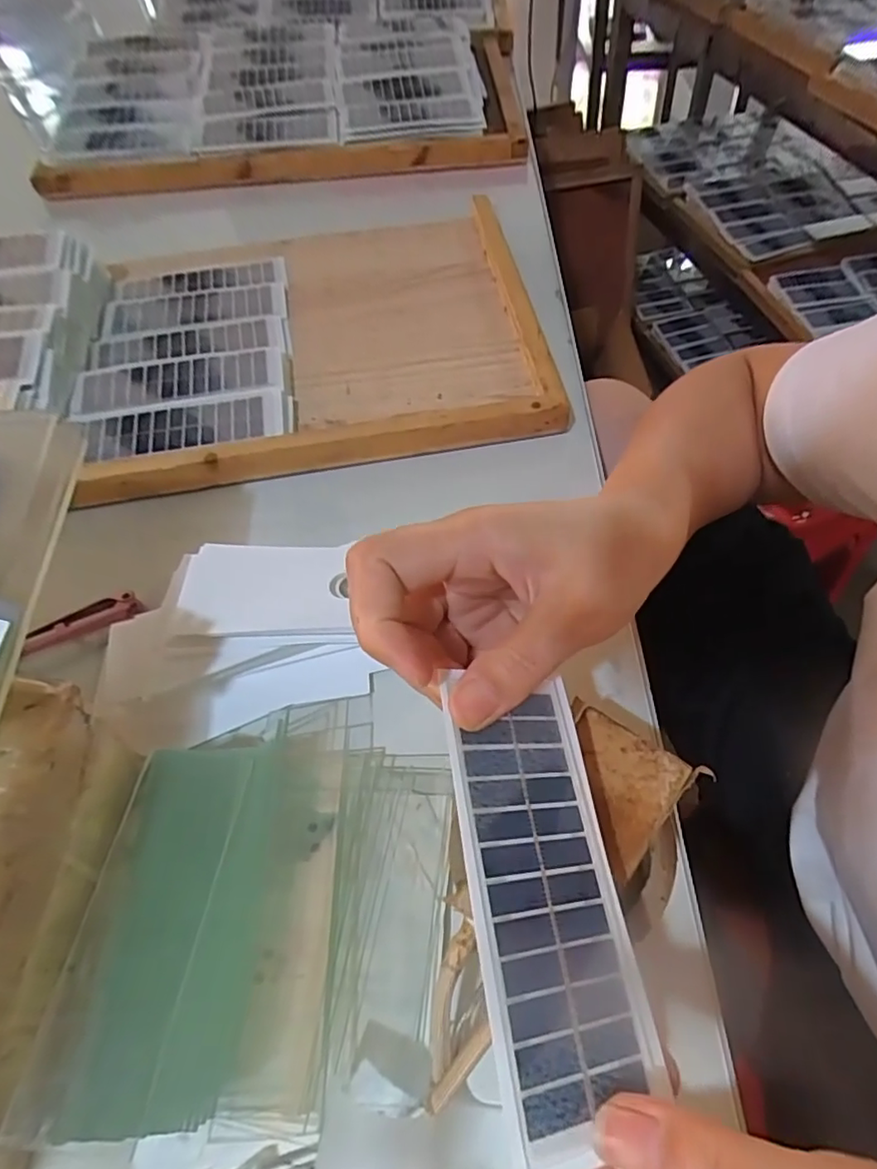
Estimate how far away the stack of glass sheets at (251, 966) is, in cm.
24.5
